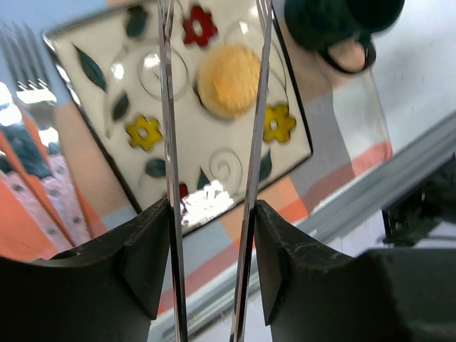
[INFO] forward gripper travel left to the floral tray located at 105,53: 14.4 cm
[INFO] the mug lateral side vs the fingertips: Right
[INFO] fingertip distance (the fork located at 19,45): 20.2 cm
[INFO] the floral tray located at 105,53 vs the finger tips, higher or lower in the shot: Higher
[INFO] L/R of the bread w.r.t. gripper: Right
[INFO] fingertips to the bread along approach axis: 14.3 cm
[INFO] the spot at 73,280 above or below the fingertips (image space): Below
